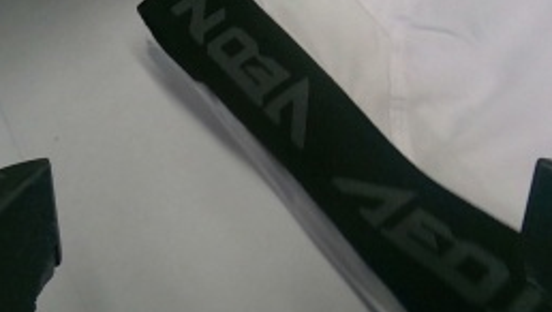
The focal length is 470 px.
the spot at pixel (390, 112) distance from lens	0.159 metres
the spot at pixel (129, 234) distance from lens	0.162 metres
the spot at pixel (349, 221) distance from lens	0.136 metres
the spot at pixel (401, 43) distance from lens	0.174 metres
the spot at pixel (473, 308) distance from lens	0.118 metres
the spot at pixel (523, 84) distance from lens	0.164 metres
